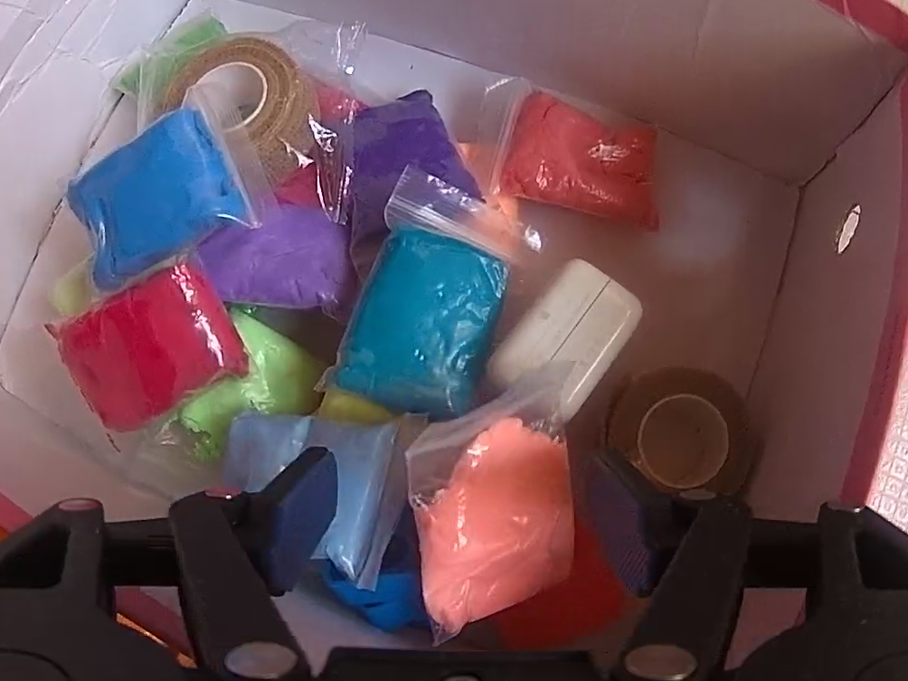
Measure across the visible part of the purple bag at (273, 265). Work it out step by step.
Physical size ≈ 3.3 cm
Edges: (269, 306), (281, 204)
Size in pixels = √((281 - 269)² + (306 - 204)²) = 103 px
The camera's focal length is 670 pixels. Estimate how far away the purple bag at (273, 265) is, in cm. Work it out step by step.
Depth = focal length × physical size / size in pixels = 670 × 3.3 / 103 = 21.5 cm
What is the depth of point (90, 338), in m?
0.182
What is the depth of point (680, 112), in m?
0.226
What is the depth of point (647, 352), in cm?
22.2
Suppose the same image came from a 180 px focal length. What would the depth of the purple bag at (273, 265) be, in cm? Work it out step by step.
Depth = focal length × physical size / size in pixels = 180 × 3.3 / 103 = 5.8 cm
